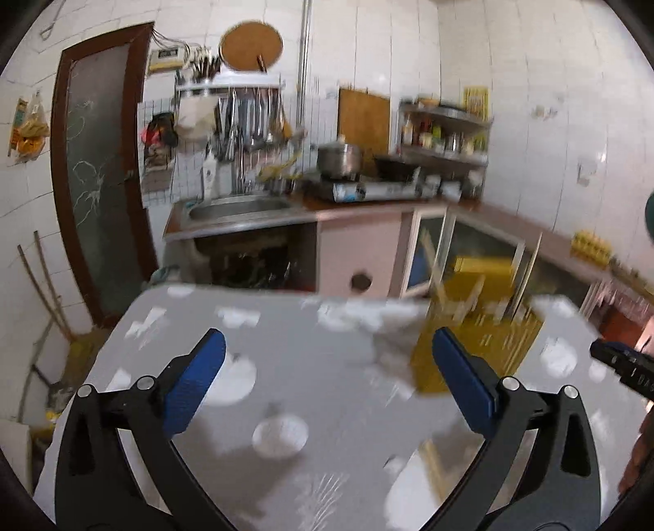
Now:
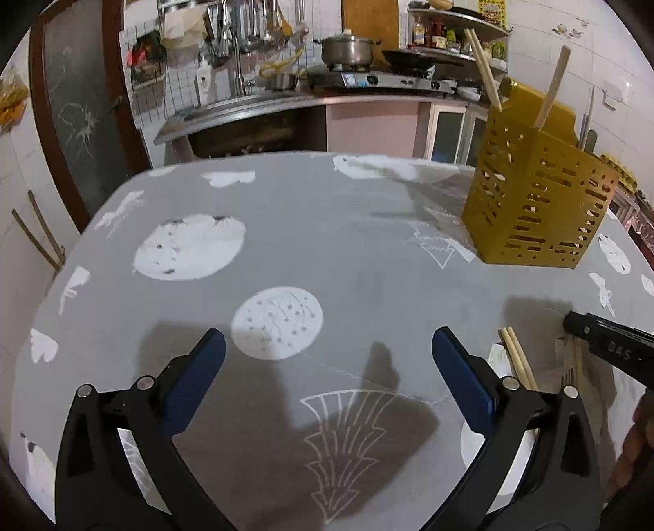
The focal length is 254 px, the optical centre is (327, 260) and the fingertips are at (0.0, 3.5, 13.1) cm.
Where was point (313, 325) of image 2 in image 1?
[302, 439]
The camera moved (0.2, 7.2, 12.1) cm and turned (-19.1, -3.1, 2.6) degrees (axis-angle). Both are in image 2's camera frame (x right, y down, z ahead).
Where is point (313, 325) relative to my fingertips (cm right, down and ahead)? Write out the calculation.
Same point in image 1: (302, 439)
Lens distortion: too large to triangulate
Depth by eye ≈ 16.0 cm
Right of the camera = (x − centre x) × depth ÷ focal length = (313 − 327) × 16.0 ÷ 254 = -0.9 cm
Down from the camera = (y − centre y) × depth ÷ focal length = (325 − 260) × 16.0 ÷ 254 = 4.1 cm
Offset = (right, down, depth) − fingertips = (-0.9, 4.1, 16.0) − (0.0, 3.5, 13.1) = (-0.9, 0.6, 2.9) cm
If I closed now, would that point be between the fingertips? no
